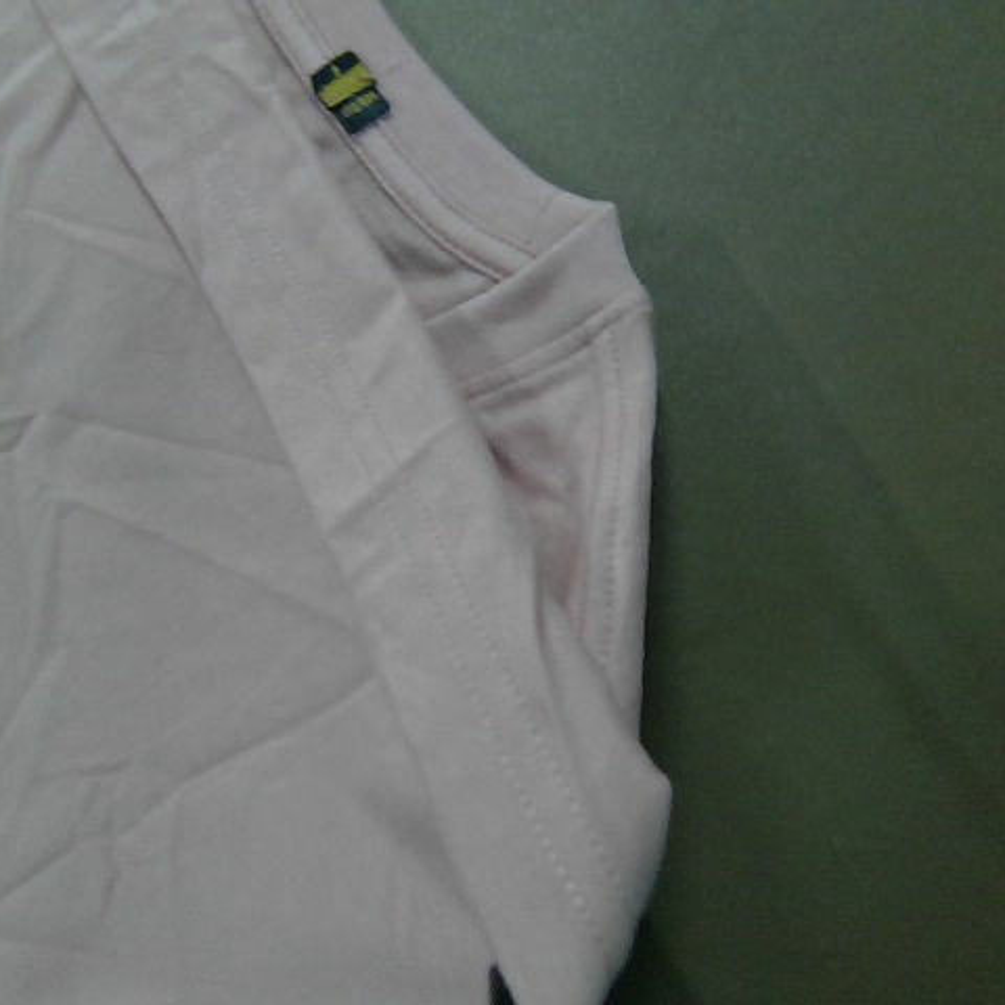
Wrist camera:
The neck label located at (x=348, y=88) less wide than 2.6 centimetres?

yes

